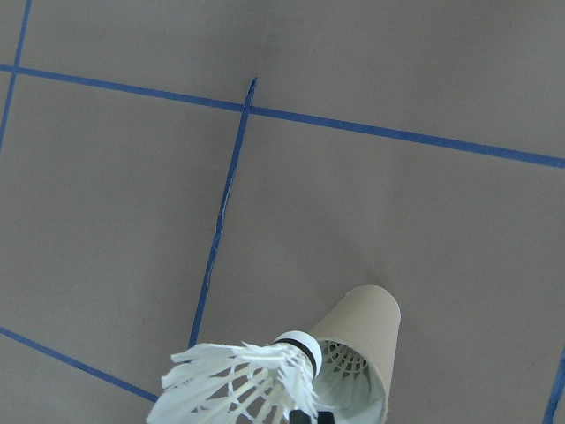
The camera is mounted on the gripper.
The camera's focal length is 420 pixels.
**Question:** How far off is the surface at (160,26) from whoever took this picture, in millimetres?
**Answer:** 552

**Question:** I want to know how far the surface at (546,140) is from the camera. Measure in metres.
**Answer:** 0.412

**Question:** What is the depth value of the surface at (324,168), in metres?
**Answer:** 0.481

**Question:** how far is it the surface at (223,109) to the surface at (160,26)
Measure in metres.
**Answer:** 0.151

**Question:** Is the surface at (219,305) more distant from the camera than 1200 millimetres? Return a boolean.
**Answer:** false

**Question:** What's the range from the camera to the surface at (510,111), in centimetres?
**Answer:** 42.3

